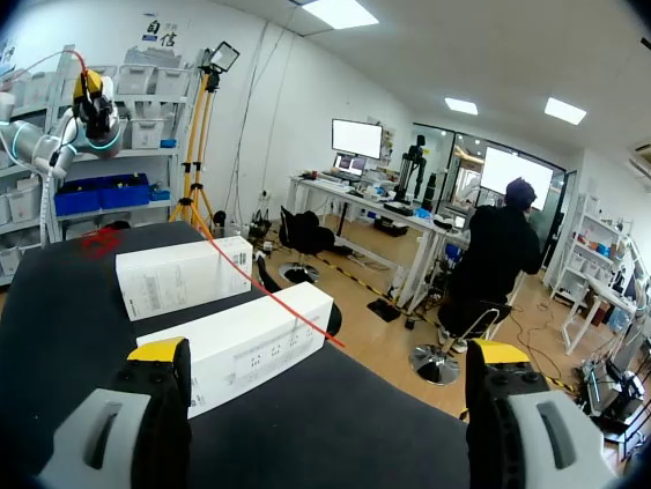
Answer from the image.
whats closer to the camera the tape at 287,306 or the spot at 390,323 -> The tape at 287,306.
whats closer to the camera the spot at 259,236 or the spot at 357,210 -> The spot at 259,236.
whats closer to the camera the spot at 523,185 or the spot at 153,180 -> The spot at 523,185.
whats closer to the camera the spot at 309,89 or the spot at 319,368 -> The spot at 319,368.
Not the pixel distance, the real one: how far is the spot at 523,185 from the spot at 319,368? Use feet. A rough figure will do. -> 5 feet.
